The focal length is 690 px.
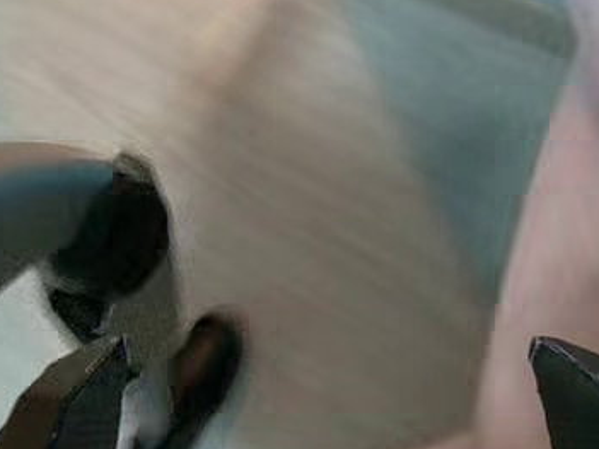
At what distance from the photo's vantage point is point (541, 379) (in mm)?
110

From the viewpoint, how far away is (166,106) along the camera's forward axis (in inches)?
32.19

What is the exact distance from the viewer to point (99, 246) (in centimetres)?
39.7

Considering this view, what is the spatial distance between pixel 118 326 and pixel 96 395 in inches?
14.20

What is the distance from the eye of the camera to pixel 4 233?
321mm

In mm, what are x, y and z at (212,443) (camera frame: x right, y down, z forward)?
(-91, 229, 708)

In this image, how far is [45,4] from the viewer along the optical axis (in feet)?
2.927

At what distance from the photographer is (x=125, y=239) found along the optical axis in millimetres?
408

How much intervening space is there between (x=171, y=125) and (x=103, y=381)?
738mm

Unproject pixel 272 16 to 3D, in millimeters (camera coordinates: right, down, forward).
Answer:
(-32, -241, 821)

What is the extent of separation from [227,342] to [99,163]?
1.205 feet

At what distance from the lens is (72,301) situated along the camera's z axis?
41.6 cm

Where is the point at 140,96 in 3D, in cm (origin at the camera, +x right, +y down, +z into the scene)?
(-18.9, -15.1, 82.8)

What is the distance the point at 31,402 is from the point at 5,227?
0.858 feet

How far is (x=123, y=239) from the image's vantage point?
1.334 feet

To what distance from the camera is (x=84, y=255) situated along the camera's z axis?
39.4 cm

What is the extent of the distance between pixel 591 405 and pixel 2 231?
0.949ft
